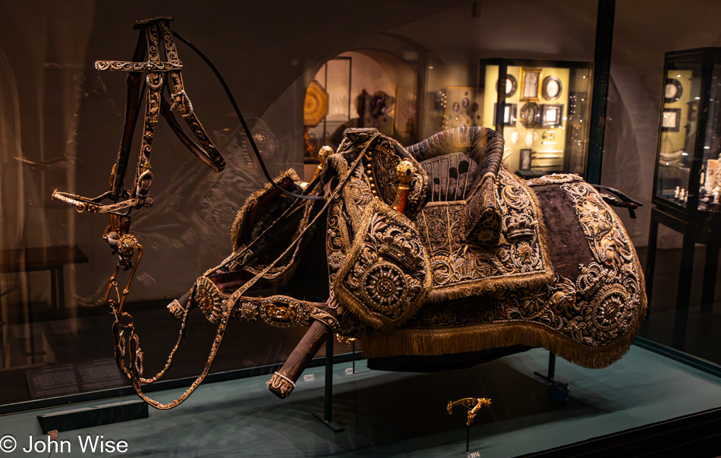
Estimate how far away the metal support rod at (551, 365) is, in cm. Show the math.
Endpoints: (552, 352), (550, 379)
Real size: about 14.0 cm
Size in pixels = sqrt((552 - 550)^2 + (379 - 352)^2) = 27 px
Focal length: about 620 px
Distance = focal length * real size / size in pixels = 620 * 14.0 / 27 = 321.5 cm
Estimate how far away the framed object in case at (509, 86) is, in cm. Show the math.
Endpoints: (508, 74), (508, 97)
Real size: about 13.9 cm
Size in pixels = 97 - 74 = 23 px
Distance = focal length * real size / size in pixels = 620 * 13.9 / 23 = 374.7 cm
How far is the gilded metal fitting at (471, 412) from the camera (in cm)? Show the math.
Endpoints: (448, 403), (490, 403)
Real size: about 17.7 cm
Size in pixels = 490 - 448 = 42 px
Distance = focal length * real size / size in pixels = 620 * 17.7 / 42 = 261.3 cm
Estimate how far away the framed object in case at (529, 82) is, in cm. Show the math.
Endpoints: (532, 68), (530, 100)
Real size: about 19.1 cm
Size in pixels = sqrt((532 - 530)^2 + (100 - 68)^2) = 32 px
Distance = focal length * real size / size in pixels = 620 * 19.1 / 32 = 370.1 cm
